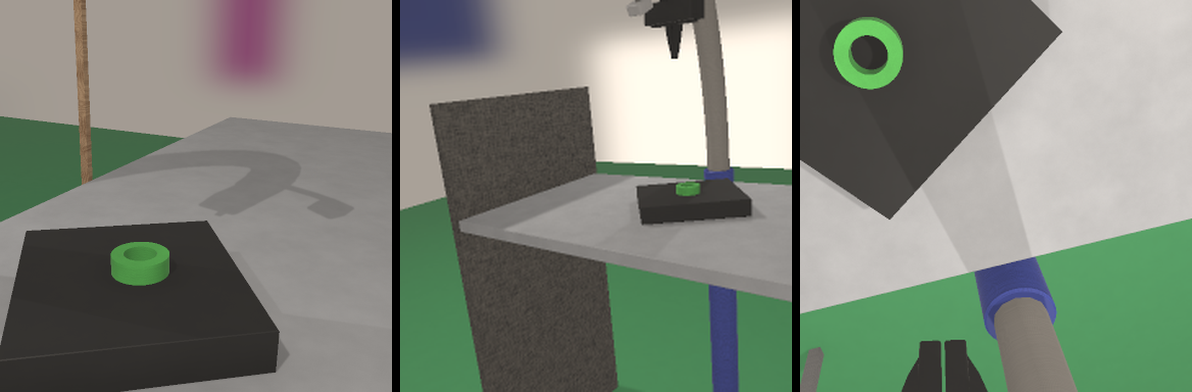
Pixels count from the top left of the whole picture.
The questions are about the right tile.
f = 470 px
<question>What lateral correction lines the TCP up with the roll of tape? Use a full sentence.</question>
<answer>With respect to the gripper tips, the lateral displacement of the roll of tape is 6.8 cm left.</answer>
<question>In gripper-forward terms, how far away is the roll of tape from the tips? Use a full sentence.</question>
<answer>To be level with the roll of tape, the gripper must still advance 29.0 cm.</answer>
